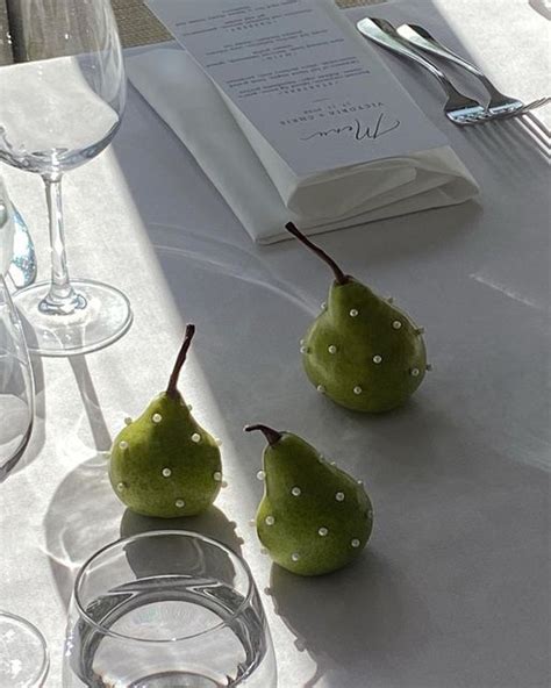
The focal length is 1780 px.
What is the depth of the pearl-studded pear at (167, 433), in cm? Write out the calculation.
Endpoints: (185, 328), (218, 495)
Real size ≈ 8.7 cm
Apparent size = √((218 − 185)² + (495 − 328)²) = 170 px
Depth = focal length × real size / apparent size = 1780 × 8.7 / 170 = 91.1 cm
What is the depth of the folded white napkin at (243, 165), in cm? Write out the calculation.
Endpoints: (126, 62), (477, 194)
Real size ≈ 25.2 cm
Apparent size = √((477 − 126)² + (194 − 62)²) = 375 px
Depth = focal length × real size / apparent size = 1780 × 25.2 / 375 = 119.6 cm
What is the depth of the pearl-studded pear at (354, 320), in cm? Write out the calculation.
Endpoints: (287, 230), (424, 343)
Real size ≈ 9.9 cm
Apparent size = √((424 − 287)² + (343 − 230)²) = 178 px
Depth = focal length × real size / apparent size = 1780 × 9.9 / 178 = 99.0 cm
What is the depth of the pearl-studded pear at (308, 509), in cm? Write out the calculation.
Endpoints: (298, 436), (299, 575)
Real size ≈ 6.9 cm
Apparent size = √((299 − 298)² + (575 − 436)²) = 139 px
Depth = focal length × real size / apparent size = 1780 × 6.9 / 139 = 88.4 cm
